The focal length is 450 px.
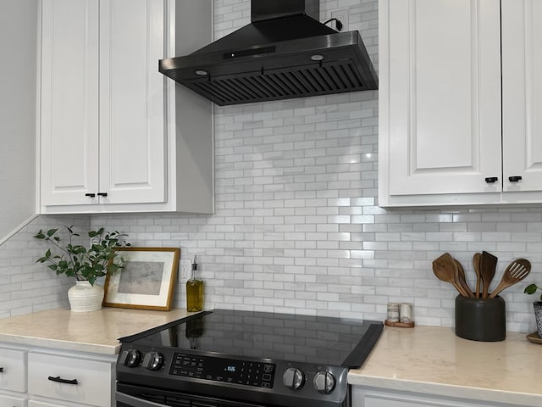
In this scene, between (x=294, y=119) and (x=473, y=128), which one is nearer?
(x=473, y=128)

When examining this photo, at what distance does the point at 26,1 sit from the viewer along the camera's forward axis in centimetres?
238

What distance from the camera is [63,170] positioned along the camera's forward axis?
2318mm

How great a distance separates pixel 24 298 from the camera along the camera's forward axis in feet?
7.58

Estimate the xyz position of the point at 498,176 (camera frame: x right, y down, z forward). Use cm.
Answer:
(78, -9, 157)

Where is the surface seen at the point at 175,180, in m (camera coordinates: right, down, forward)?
(-0.44, -0.11, 2.07)

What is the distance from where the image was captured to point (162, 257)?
246 centimetres

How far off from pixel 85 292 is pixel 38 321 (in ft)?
0.89

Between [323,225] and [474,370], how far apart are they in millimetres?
959

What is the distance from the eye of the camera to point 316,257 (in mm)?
2174

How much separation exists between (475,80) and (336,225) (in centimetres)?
86

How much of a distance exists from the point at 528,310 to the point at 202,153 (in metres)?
1.61

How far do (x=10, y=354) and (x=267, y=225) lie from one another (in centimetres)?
126

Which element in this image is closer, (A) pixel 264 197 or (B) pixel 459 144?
(B) pixel 459 144

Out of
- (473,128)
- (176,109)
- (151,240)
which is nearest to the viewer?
(473,128)

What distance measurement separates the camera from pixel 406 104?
169 cm

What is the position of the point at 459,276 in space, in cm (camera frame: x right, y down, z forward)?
(77, 30, 186)

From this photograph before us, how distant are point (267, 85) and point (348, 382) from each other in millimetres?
1296

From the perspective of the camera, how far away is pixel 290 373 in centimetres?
143

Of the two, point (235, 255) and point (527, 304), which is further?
point (235, 255)

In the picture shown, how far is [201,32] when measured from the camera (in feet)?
7.58

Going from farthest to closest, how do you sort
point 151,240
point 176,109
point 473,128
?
point 151,240
point 176,109
point 473,128

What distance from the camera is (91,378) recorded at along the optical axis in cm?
176
